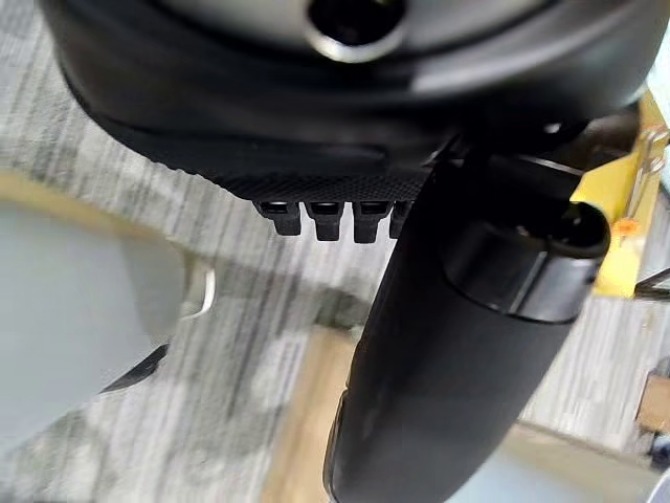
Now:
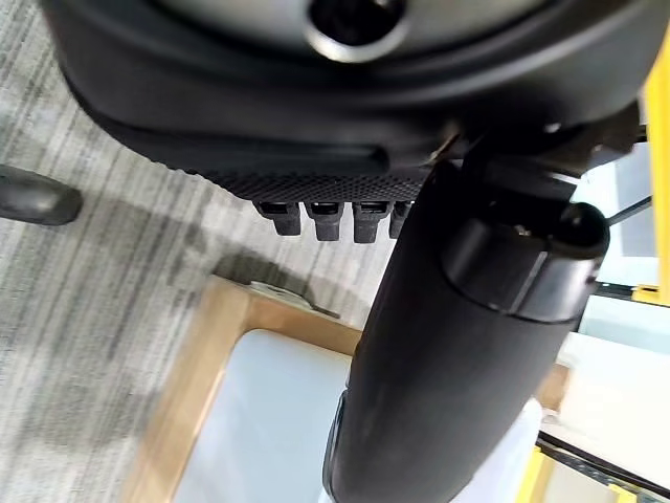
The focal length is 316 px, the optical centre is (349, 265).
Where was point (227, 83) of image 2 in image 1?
on the gripper
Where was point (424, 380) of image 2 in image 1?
on the gripper
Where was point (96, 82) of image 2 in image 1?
on the gripper
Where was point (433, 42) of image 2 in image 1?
on the gripper
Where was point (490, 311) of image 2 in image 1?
on the gripper
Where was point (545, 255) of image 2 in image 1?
on the gripper
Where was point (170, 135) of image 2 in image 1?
on the gripper
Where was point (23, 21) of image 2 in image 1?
hidden
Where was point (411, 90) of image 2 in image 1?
on the gripper
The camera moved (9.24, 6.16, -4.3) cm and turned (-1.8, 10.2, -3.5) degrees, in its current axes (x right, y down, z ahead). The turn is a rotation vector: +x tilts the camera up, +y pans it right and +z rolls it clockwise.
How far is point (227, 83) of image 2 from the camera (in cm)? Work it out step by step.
Match in image 1: it moves with the camera, so can't triangulate
Depth ≈ 4.8 cm
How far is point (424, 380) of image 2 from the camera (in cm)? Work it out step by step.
Match in image 1: it moves with the camera, so can't triangulate
Depth ≈ 6.9 cm
